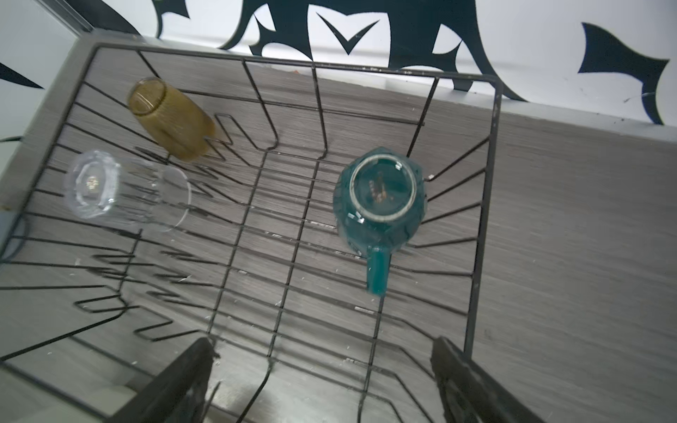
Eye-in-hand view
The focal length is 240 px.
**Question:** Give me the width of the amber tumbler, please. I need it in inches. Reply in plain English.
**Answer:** To fit around the amber tumbler, the fingers should spread 2.5 in.

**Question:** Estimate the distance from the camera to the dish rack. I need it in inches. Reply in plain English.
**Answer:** The distance from the camera to the dish rack is 12.4 in.

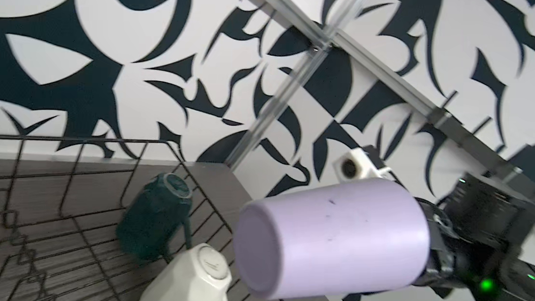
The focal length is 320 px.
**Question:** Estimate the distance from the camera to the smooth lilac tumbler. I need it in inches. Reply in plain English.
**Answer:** The distance from the camera to the smooth lilac tumbler is 8.3 in.

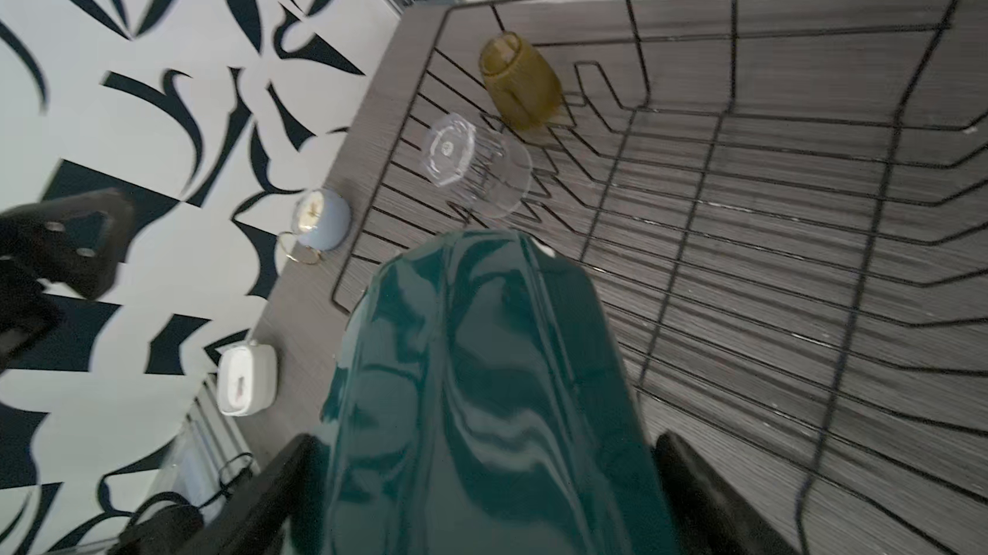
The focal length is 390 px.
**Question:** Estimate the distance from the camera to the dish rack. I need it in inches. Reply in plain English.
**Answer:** The distance from the camera to the dish rack is 12.2 in.

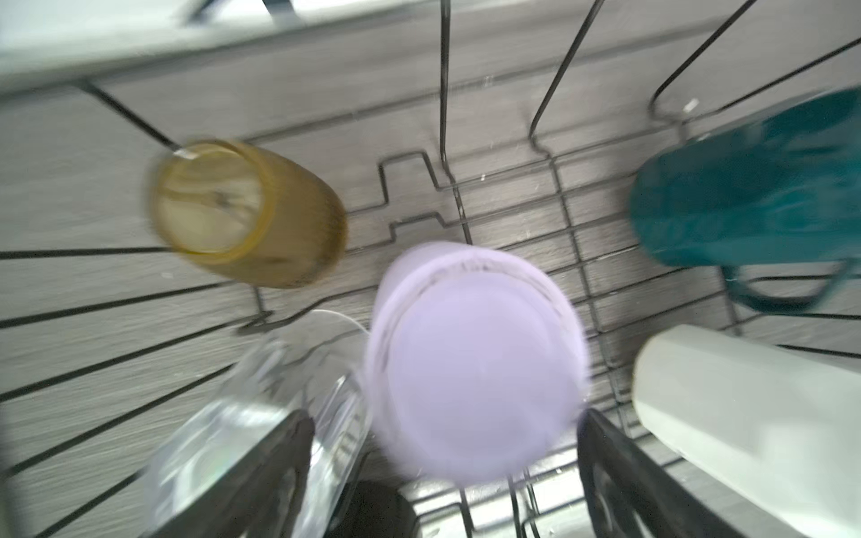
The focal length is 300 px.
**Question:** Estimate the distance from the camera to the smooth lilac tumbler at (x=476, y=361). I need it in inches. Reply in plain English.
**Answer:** The distance from the camera to the smooth lilac tumbler at (x=476, y=361) is 3.1 in.

